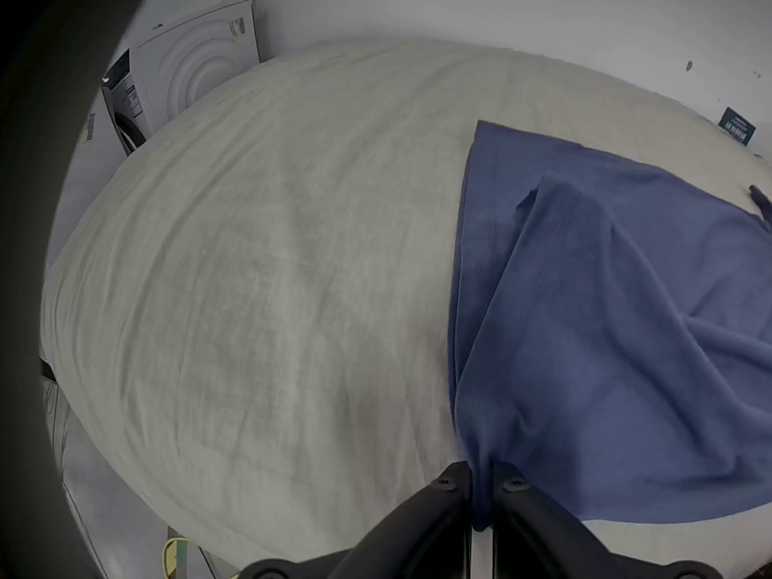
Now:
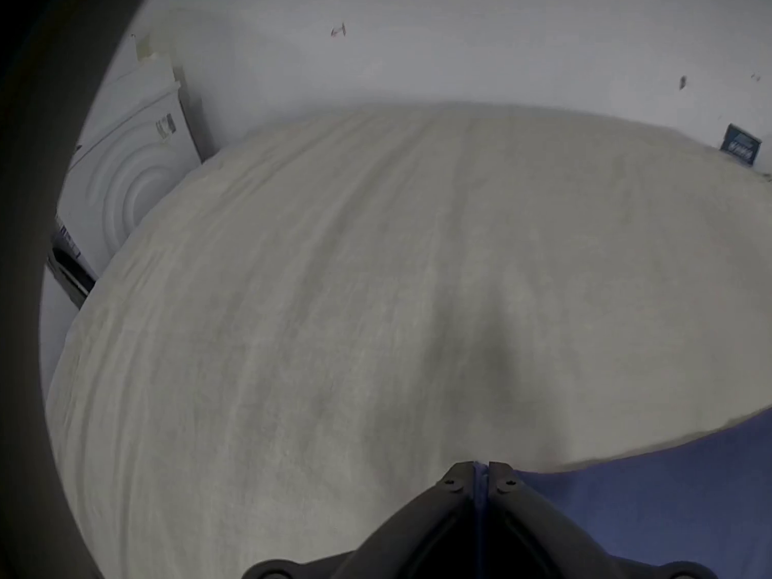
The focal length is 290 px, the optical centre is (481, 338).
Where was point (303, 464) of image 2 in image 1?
[426, 124]
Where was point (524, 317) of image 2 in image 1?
[547, 110]
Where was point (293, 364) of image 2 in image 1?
[420, 102]
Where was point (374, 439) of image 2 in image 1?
[470, 121]
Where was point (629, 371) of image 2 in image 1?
[601, 137]
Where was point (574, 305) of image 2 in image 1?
[573, 114]
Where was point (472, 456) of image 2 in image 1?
[520, 132]
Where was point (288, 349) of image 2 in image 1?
[416, 99]
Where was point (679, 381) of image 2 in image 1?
[631, 151]
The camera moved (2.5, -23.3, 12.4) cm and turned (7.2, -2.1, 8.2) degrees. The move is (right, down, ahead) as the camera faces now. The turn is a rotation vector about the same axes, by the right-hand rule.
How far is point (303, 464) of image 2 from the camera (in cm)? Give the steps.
Same point in image 1: (426, 124)
Lens distortion: too large to triangulate
Depth ~ 12.7 cm
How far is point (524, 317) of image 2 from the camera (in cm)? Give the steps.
Same point in image 1: (547, 110)
Lens distortion: too large to triangulate
Depth ~ 18.0 cm
